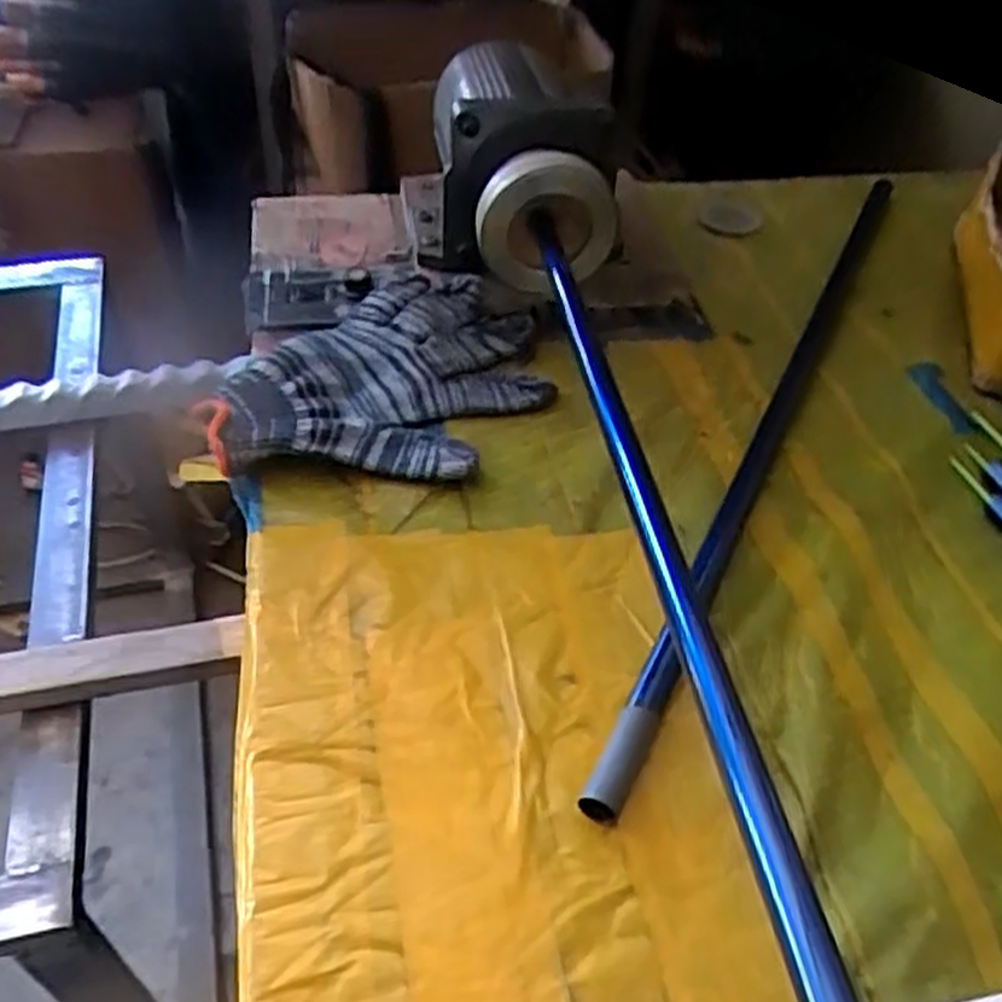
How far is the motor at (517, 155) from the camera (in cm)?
54.3
